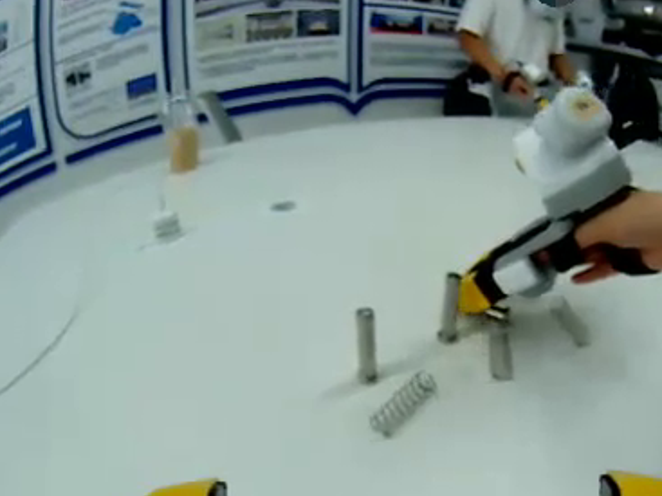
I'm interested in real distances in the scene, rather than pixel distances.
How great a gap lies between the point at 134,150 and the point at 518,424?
2.271 m

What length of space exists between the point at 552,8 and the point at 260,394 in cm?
169.7

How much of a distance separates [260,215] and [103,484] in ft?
1.338

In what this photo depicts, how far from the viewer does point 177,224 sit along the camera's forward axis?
493 mm

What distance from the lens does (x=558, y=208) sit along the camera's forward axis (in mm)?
215

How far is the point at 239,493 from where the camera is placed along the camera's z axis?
0.188m

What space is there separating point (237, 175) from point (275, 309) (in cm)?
46.7

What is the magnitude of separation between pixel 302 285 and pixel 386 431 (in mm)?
185

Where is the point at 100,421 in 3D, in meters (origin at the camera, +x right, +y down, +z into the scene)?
(-0.190, 0.123, 0.240)

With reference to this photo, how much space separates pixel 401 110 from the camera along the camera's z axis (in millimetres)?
2472

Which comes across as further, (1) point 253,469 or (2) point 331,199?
(2) point 331,199

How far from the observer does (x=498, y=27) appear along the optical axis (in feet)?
4.076

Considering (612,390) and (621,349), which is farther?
(621,349)

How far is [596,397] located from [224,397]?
0.896 ft

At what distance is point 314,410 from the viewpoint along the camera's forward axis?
0.789ft

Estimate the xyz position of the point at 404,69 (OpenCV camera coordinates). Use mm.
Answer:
(435, -1202, 2326)

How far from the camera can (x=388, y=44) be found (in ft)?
7.231

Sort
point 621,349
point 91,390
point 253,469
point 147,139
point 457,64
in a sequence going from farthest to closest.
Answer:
point 457,64
point 147,139
point 91,390
point 621,349
point 253,469

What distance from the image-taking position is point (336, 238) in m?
0.459

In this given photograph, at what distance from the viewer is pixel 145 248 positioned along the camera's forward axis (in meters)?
0.499

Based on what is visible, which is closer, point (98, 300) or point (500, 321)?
point (500, 321)

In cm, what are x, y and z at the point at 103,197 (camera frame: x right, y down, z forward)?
(-53.2, -13.3, 77.4)

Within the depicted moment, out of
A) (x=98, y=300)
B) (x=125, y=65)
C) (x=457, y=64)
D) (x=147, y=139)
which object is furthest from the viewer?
(x=457, y=64)
